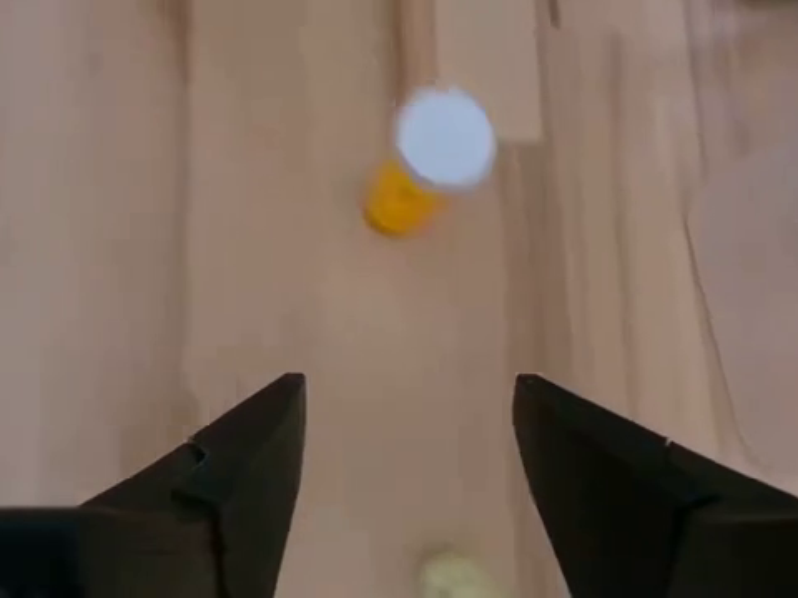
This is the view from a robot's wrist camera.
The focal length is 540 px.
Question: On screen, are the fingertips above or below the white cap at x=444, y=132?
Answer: below

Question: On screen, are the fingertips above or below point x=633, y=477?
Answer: above

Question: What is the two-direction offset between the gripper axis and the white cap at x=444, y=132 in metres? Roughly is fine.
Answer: right by 0.01, up by 0.05

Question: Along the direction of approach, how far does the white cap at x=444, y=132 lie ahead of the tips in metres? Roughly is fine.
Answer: 0.05

